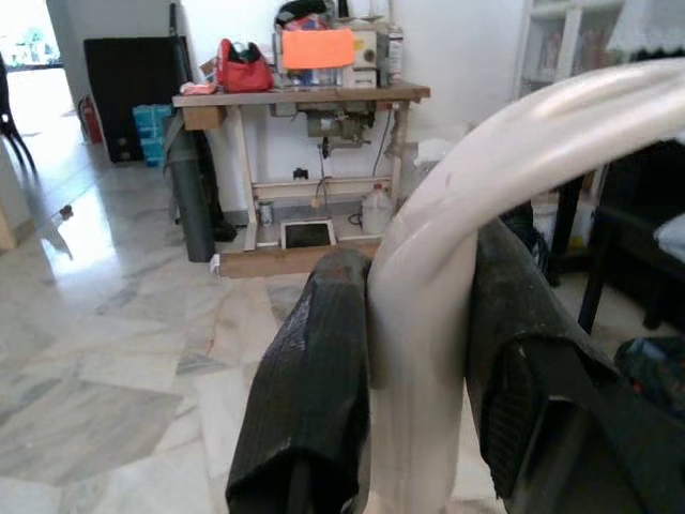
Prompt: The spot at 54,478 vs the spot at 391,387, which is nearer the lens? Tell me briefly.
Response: the spot at 391,387

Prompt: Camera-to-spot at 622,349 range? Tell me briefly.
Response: Depth: 94.6 cm.

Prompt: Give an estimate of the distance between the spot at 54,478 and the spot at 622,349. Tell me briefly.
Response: Somewhere around 129.3 cm.

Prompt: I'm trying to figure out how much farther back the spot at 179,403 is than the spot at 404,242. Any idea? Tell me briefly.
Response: Close to 109.3 cm.

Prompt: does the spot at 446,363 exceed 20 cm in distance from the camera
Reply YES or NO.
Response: NO

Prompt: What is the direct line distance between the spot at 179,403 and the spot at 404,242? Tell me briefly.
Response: Around 125.2 cm.

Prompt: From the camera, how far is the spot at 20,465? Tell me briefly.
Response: 100.4 cm, roughly.

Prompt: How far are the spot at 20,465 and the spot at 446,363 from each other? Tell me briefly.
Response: Somewhere around 129.1 cm.

